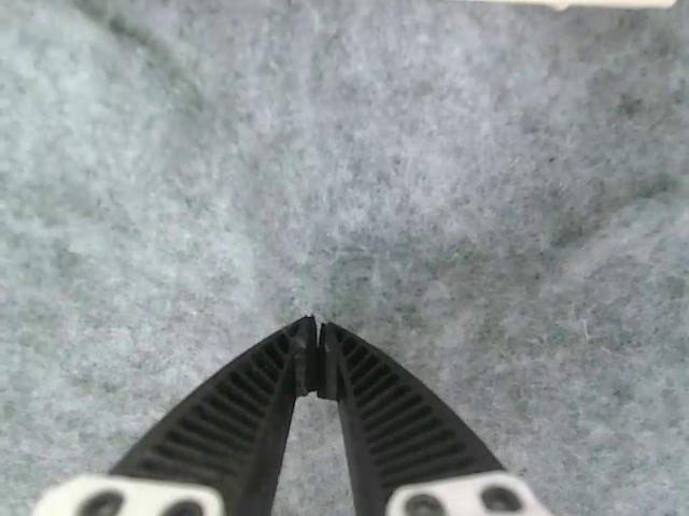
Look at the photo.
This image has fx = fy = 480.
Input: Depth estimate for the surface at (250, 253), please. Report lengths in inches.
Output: 4.7
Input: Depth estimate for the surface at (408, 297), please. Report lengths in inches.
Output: 4.9
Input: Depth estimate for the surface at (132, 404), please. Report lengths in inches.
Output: 5.1
